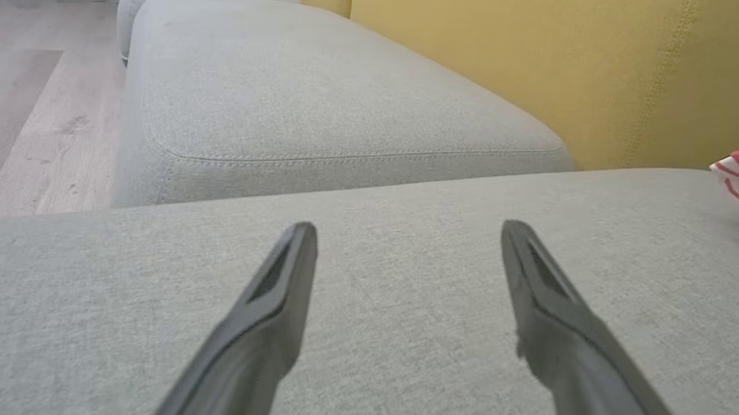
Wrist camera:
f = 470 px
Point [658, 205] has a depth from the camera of 361 mm.
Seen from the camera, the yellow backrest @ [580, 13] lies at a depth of 673 mm.
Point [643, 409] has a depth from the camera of 65 mm.
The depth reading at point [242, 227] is 268 mm.
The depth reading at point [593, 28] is 656 mm.
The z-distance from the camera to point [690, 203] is 378 mm.
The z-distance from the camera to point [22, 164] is 1057 mm.
